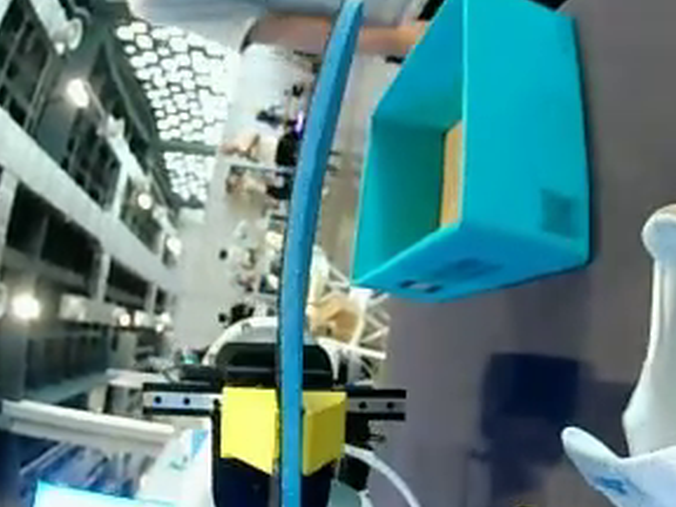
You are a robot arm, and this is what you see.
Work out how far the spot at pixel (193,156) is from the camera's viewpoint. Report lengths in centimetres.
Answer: 803.4
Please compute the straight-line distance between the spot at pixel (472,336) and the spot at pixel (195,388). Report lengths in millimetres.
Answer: 466
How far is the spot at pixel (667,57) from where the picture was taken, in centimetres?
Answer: 33.9
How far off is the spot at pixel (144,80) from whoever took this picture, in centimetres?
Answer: 754.2
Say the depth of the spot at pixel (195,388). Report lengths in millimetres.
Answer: 237
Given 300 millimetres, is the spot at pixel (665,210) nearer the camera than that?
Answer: Yep.
